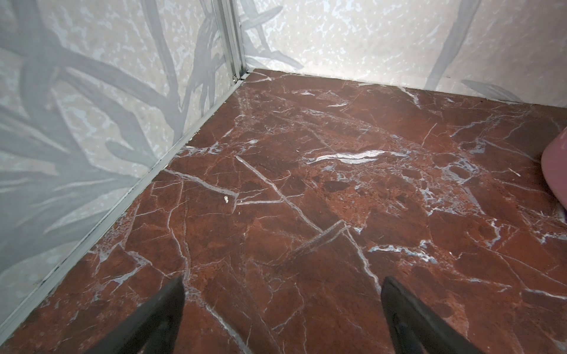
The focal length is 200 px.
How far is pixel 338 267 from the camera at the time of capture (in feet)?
0.557

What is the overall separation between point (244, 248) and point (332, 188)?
0.110m

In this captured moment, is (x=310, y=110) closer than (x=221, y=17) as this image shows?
Yes

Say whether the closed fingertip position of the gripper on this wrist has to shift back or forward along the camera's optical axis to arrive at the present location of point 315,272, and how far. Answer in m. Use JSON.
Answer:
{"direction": "forward", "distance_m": 0.074}

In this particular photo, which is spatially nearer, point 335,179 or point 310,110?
point 335,179

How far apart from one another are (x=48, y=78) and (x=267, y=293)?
0.281 metres

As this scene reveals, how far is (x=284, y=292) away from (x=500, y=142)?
31.9 centimetres

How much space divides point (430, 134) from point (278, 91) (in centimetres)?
23.9

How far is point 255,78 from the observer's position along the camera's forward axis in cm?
38.3

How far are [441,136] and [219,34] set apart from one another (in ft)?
1.385

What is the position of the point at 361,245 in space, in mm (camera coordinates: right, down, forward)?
(72, 59, 180)

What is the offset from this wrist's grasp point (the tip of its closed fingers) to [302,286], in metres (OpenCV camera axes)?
(0.017, 0.033, 0.068)

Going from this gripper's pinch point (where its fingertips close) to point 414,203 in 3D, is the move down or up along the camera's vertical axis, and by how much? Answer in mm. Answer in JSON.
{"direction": "up", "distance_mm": 25}

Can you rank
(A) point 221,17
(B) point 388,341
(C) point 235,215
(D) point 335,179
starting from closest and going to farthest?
(B) point 388,341
(C) point 235,215
(D) point 335,179
(A) point 221,17

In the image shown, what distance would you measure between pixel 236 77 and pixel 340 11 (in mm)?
237

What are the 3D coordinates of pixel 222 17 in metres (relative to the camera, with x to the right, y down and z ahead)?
(-0.115, -0.283, 0.379)

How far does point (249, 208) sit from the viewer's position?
8.25 inches

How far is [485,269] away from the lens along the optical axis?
0.538 feet

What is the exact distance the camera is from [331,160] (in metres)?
0.246

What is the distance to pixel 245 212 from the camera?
0.677 ft

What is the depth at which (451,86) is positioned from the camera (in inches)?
14.00

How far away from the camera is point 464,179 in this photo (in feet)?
0.724

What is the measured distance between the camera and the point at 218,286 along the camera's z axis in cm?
16.4

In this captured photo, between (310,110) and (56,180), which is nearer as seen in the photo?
(56,180)

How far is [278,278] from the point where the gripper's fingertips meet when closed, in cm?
7.8

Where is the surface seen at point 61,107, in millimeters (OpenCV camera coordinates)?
(-230, -67, 206)

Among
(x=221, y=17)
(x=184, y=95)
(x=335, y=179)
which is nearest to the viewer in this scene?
(x=335, y=179)
